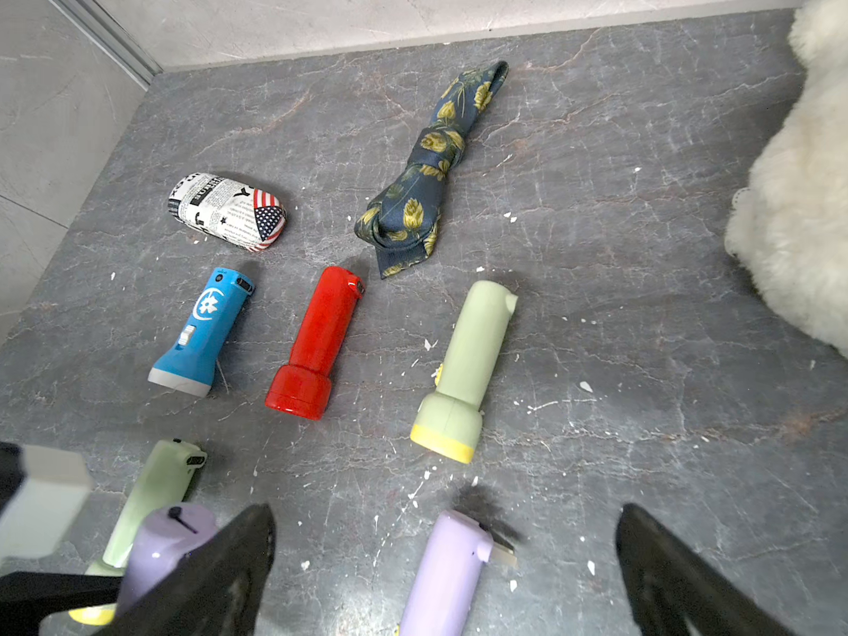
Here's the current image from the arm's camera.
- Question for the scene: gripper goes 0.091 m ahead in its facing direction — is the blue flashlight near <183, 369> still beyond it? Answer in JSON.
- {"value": true}
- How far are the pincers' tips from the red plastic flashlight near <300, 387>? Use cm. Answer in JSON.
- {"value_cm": 21.2}
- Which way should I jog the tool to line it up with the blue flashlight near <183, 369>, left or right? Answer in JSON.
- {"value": "left"}
